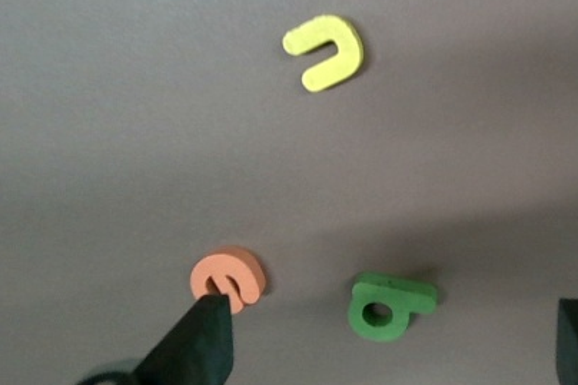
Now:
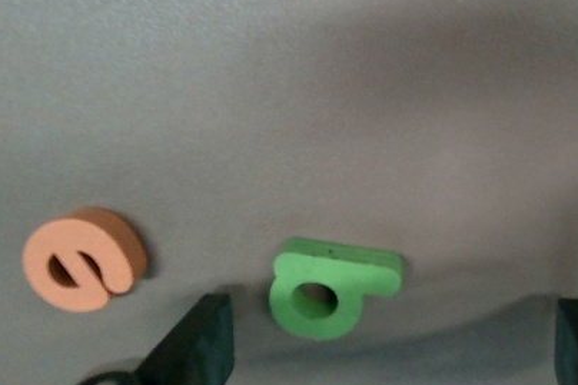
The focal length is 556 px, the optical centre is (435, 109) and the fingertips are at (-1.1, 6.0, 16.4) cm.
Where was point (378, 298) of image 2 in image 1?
[420, 314]
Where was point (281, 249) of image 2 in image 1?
[357, 280]
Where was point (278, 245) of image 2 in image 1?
[355, 276]
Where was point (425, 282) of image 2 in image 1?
[453, 304]
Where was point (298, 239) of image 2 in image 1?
[368, 273]
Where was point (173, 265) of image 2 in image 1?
[284, 287]
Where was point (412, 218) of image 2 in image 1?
[446, 261]
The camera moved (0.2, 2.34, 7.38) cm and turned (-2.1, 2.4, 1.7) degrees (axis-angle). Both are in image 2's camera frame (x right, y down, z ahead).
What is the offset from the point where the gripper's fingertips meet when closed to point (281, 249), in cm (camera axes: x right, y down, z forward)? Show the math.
In image 1: (357, 280)
Lens distortion: small
With the camera's turn undone = (357, 280) rotated by (2.1, -2.4, -1.7) degrees = (339, 262)
Shift in x = 339 - 281 = 58 px
Pixels from centre = 339 - 435 = -96 px
Depth = (focal length · move right - pixels from centre · move ahead) / shift = (556 · 0.2 - (-96) · 7.38) / 58 = (111.2 - (-708.48)) / 58 = 819.68 / 58 = 14.1 cm
Right of the camera = (x - centre x) · depth / focal length = (281 - 435) · 14.1 / 556 = -3.9 cm
Down from the camera = (y - centre y) · depth / focal length = (249 - 109) · 14.1 / 556 = 3.6 cm
Offset = (right, down, depth) - fingertips = (-3.9, 3.6, 14.1) - (-1.1, 6.0, 16.4) = (-2.8, -2.4, -2.3) cm
Would closing now pinch that exact spot? no
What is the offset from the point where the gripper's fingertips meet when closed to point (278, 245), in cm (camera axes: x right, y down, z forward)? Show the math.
In image 1: (355, 276)
Lens distortion: small
With the camera's turn undone = (355, 276) rotated by (2.1, -2.4, -1.7) degrees = (337, 258)
Shift in x = 337 - 278 = 59 px
Pixels from centre = 337 - 435 = -98 px
Depth = (focal length · move right - pixels from centre · move ahead) / shift = (556 · 0.2 - (-98) · 7.38) / 59 = (111.2 - (-723.24)) / 59 = 834.44 / 59 = 14.1 cm
Right of the camera = (x - centre x) · depth / focal length = (278 - 435) · 14.1 / 556 = -4.0 cm
Down from the camera = (y - centre y) · depth / focal length = (245 - 109) · 14.1 / 556 = 3.4 cm
Offset = (right, down, depth) - fingertips = (-4.0, 3.4, 14.1) - (-1.1, 6.0, 16.4) = (-2.9, -2.6, -2.3) cm
Would closing now pinch that exact spot? no
